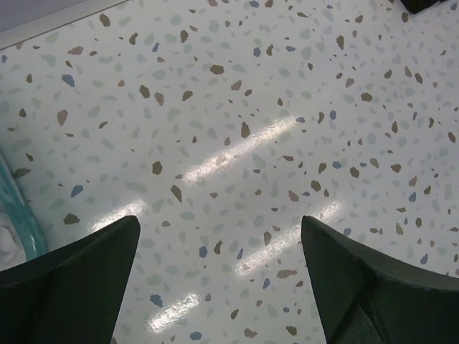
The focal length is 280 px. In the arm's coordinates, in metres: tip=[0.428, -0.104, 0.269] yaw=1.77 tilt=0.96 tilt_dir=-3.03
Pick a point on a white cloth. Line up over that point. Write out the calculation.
White cloth: pixel (11, 250)
Spot straight below the gripper: (201, 211)
Offset right in the picture ~ -0.226 m
Offset up in the picture ~ -0.046 m
Picture right, in the arm's axes = (cos(yaw), sin(yaw)) = (cos(1.77), sin(1.77)) = (-0.198, 0.980)
Picture up, in the arm's axes = (-sin(yaw), cos(yaw)) = (-0.980, -0.198)
Move = offset right * picture right + offset up * picture up = -0.226 * (-0.198, 0.980) + (-0.046) * (-0.980, -0.198) = (0.090, -0.212) m
Target = tip + move = (0.428, -0.104) + (0.090, -0.212) = (0.518, -0.316) m
Distance to move = sqrt(0.090**2 + (-0.212)**2) = 0.230 m
Lined up before the move (within 0.02 m)? 0.230 >= 0.02, so no
